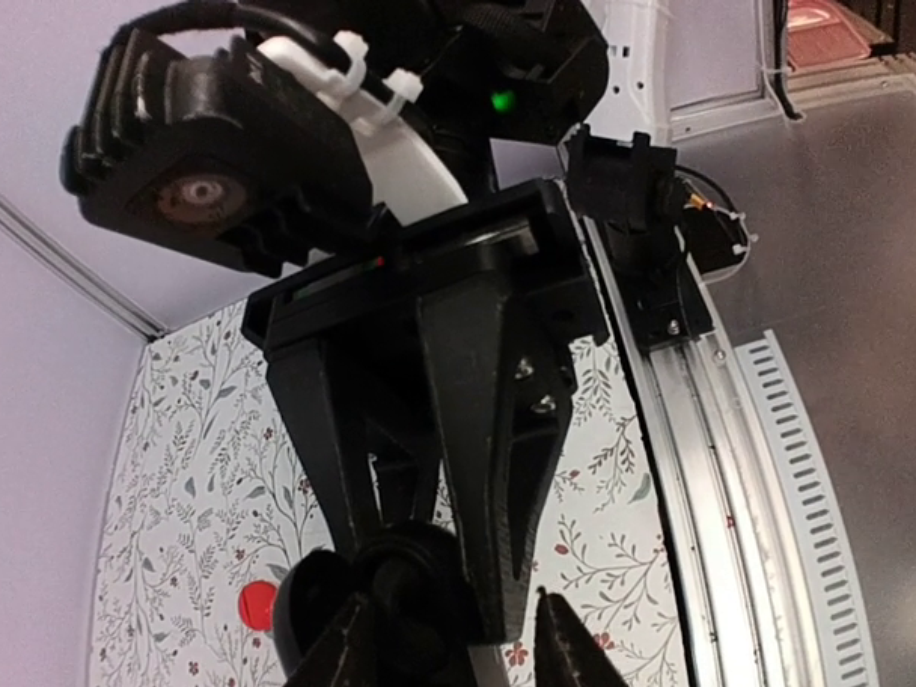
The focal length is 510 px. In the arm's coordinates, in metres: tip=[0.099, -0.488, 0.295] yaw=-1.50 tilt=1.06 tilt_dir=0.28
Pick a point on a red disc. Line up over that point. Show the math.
Red disc: pixel (256, 598)
Where the gripper would land: (456, 614)
Offset right in the picture ≈ -0.315 m
Offset up in the picture ≈ 0.032 m
Picture right, in the arm's axes = (cos(yaw), sin(yaw)) = (cos(-1.50), sin(-1.50)) = (0.071, -0.997)
Picture up, in the arm's axes = (-sin(yaw), cos(yaw)) = (0.997, 0.071)
Move = offset right · picture right + offset up · picture up = -0.315 · (0.071, -0.997) + 0.032 · (0.997, 0.071) = (0.010, 0.316) m
Goal = tip + move = (0.099, -0.488) + (0.010, 0.316) = (0.109, -0.172) m
Length of the move = √(0.010² + 0.316²) = 0.316 m
Lined up before moving (within 0.02 m)? 0.316 ≥ 0.02, so no
